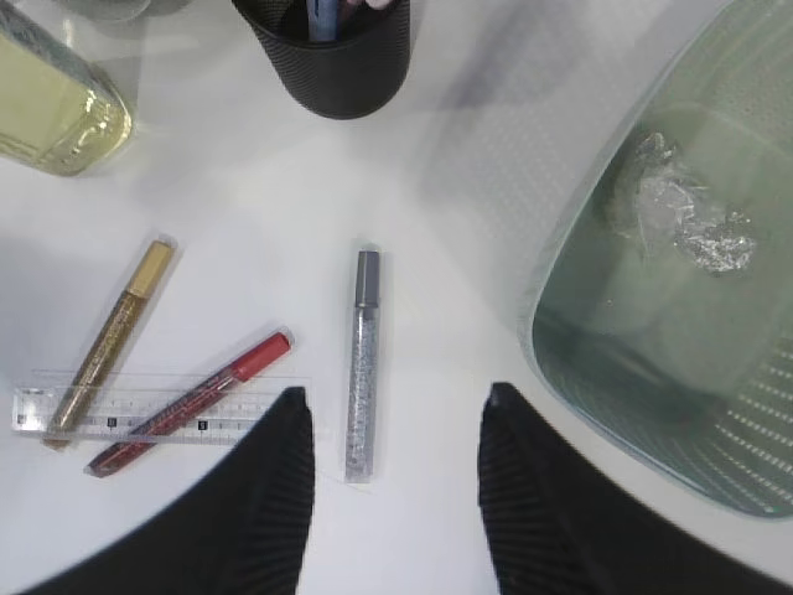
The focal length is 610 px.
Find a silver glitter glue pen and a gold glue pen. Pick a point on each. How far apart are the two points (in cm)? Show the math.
Silver glitter glue pen: pixel (359, 461), depth ≈ 33.7 cm
Gold glue pen: pixel (100, 360), depth ≈ 34.4 cm
Offset in the image plane ≈ 15.6 cm
Depth offset = 34.4 - 33.7 = 0.7 cm
Total distance = sqrt(offset in the image plane^2 + depth offset^2) = sqrt(15.6^2 + 0.7^2) = 15.6 cm
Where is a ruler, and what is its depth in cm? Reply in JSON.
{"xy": [119, 409], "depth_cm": 34.6}
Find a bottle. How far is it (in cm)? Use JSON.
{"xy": [65, 118], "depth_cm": 31.1}
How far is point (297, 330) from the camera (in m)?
0.351
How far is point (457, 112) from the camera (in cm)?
35.6
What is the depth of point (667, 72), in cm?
30.3
